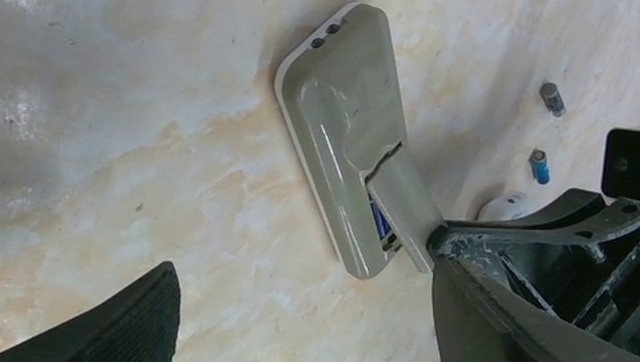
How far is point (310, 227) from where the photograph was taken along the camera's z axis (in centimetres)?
25.5

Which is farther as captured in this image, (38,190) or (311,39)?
(311,39)

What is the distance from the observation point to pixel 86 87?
0.487 ft

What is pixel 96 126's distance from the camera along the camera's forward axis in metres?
0.156

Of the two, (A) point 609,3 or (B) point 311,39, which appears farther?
(A) point 609,3

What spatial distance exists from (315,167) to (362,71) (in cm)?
4.0

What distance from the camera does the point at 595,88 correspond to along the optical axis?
486 mm

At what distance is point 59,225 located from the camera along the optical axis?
0.526ft

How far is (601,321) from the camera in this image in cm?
27.0

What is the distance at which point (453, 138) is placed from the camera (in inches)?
12.75

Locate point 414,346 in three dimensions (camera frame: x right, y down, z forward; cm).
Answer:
(7.1, 12.4, 42.9)

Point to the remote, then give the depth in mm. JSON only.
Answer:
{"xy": [340, 131], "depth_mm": 204}

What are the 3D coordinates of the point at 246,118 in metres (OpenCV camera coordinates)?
(-0.025, -0.021, 0.197)

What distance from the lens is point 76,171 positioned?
0.515 ft

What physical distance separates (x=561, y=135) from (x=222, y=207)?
352mm

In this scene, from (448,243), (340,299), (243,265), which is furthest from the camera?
(340,299)

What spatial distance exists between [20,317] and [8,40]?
8.0 centimetres

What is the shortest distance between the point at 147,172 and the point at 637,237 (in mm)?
234
